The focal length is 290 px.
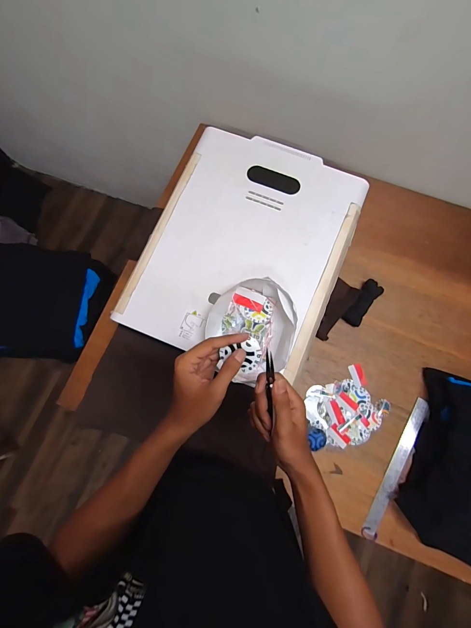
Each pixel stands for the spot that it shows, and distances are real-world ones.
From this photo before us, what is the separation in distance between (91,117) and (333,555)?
2.083 metres

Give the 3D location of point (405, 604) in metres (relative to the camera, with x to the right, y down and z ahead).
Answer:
(0.759, 1.299, 1.306)

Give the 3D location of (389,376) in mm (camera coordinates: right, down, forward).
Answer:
(384, 158, 729)

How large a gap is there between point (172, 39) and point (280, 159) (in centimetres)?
151.6

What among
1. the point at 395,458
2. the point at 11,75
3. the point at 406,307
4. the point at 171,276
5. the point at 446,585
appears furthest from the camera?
the point at 11,75

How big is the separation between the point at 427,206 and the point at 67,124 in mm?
1850

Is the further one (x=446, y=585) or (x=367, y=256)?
(x=446, y=585)

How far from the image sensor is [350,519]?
0.661 m

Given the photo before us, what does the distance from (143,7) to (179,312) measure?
1.778 m

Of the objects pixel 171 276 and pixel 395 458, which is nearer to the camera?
pixel 171 276

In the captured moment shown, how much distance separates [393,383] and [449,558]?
0.382 m

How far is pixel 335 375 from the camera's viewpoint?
730 millimetres

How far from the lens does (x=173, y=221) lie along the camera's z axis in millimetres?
641

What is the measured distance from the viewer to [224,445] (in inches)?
28.61

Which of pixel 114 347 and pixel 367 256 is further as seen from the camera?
pixel 367 256

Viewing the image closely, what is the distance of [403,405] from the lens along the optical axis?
712 mm

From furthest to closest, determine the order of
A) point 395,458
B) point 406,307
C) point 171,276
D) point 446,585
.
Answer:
point 446,585
point 406,307
point 395,458
point 171,276

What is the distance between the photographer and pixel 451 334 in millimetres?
747

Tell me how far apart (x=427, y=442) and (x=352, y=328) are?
306mm

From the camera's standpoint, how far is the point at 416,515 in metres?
0.642

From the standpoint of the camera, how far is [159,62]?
1.619 meters

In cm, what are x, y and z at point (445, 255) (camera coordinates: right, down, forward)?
(57.7, -16.1, 80.0)

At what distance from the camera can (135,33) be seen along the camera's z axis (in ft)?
4.937
